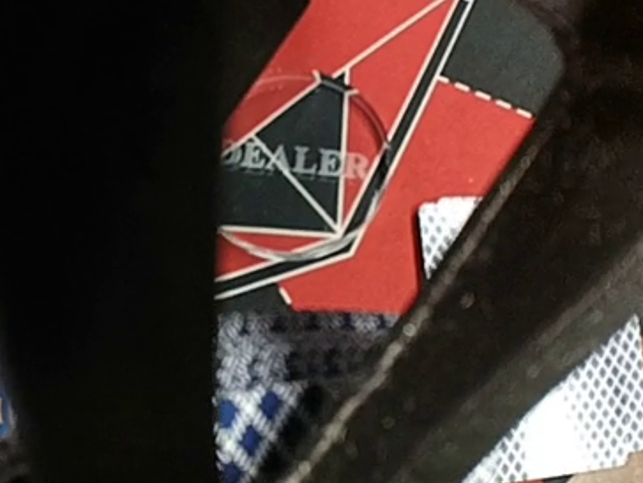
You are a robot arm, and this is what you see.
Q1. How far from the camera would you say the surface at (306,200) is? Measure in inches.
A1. 7.0 inches

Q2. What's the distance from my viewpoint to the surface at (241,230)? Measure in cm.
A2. 17.5 centimeters

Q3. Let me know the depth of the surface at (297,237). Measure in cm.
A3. 17.5 centimeters

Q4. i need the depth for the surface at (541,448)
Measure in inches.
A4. 6.3 inches

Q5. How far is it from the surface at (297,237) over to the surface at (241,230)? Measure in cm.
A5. 1.7 centimeters

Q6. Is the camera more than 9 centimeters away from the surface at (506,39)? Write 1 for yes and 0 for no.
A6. 1

